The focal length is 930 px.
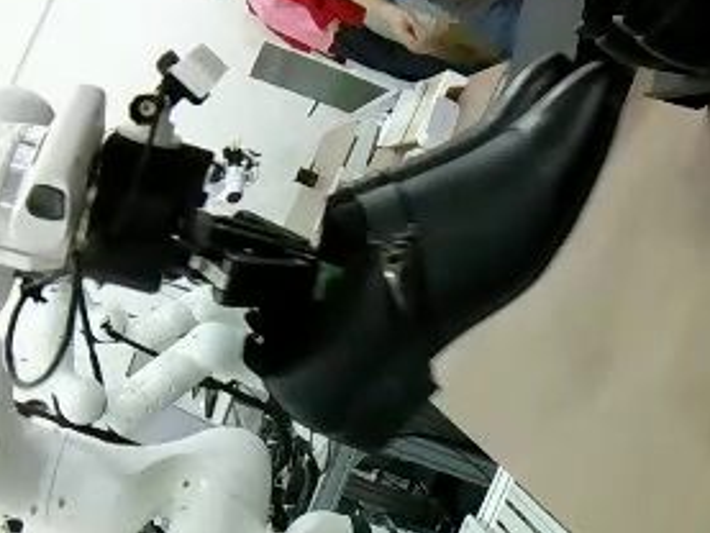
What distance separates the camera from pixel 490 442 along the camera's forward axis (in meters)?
0.919

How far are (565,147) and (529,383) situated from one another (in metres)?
0.433

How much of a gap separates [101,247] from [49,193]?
54 millimetres

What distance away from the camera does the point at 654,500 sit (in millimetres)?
611

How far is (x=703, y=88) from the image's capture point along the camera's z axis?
0.687m

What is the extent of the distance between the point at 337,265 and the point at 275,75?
114.45 inches

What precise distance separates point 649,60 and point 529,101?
187 mm

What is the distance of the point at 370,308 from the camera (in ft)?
1.678

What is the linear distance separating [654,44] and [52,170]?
1.347ft

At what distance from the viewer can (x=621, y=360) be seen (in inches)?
29.23

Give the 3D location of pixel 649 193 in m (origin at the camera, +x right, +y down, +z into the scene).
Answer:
(0.265, -0.070, 0.816)

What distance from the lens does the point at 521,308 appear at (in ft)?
3.243

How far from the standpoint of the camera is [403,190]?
20.69 inches

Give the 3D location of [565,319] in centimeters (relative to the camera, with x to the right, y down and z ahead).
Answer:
(20.1, 4.9, 87.4)

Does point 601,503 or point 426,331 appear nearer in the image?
point 426,331

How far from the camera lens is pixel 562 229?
1.659ft

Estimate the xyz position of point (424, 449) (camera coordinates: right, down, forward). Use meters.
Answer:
(0.165, 0.447, 2.238)

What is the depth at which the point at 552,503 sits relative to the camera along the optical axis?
74.6 cm

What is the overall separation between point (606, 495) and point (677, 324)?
0.144 m
